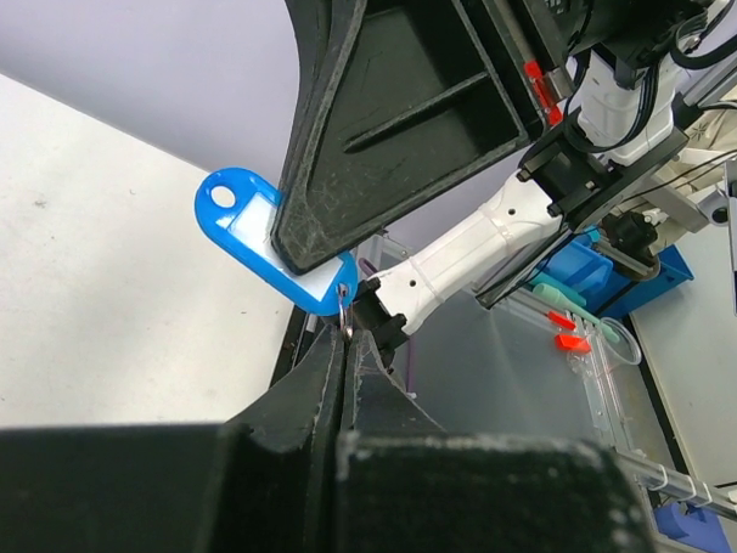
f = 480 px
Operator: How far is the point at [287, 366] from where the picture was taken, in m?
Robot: 0.566 meters from the camera.
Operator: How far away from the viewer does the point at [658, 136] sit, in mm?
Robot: Approximately 420 millimeters.
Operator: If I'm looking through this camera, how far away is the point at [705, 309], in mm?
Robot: 2296 millimeters, roughly.
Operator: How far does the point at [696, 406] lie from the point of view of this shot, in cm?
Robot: Somewhere near 218.4 centimeters.
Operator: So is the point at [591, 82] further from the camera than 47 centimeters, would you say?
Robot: No
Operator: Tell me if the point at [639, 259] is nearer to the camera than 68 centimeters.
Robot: No
